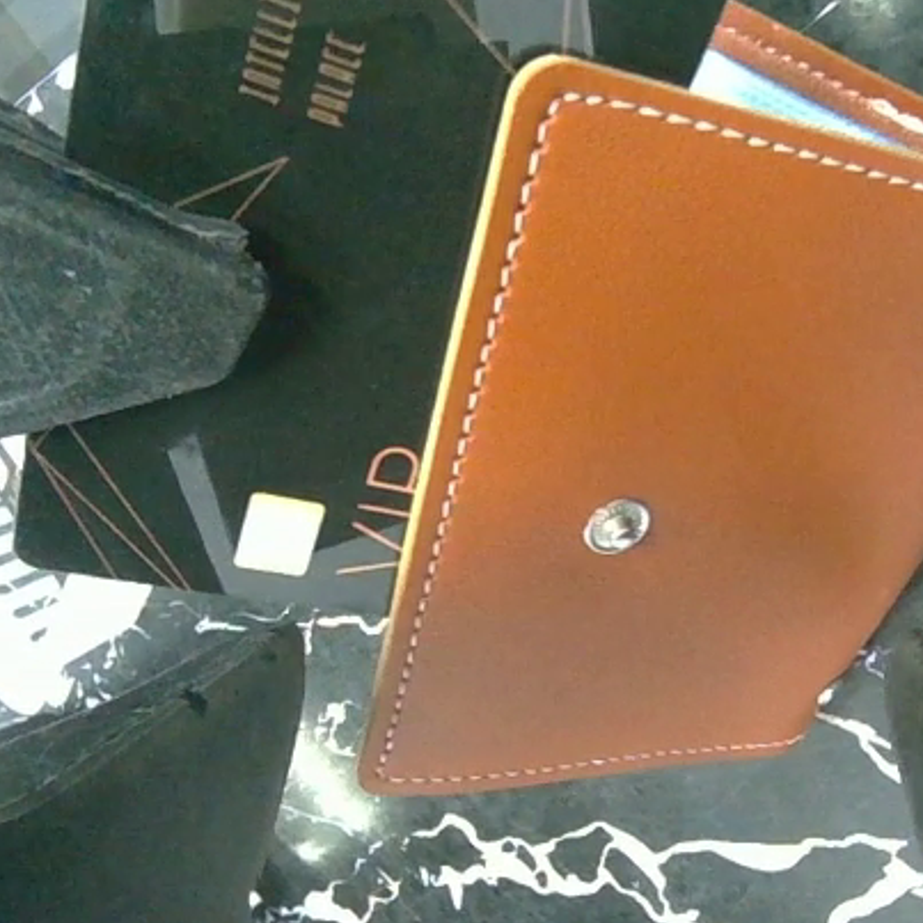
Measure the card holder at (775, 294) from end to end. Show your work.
Actual size ≈ 11.7 cm
Endpoints: (514, 784), (866, 71)
Size in the image = √((866 − 514)² + (784 − 71)²) = 795 px
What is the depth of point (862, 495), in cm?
13.9
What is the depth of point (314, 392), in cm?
10.8
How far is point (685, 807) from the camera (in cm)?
21.4
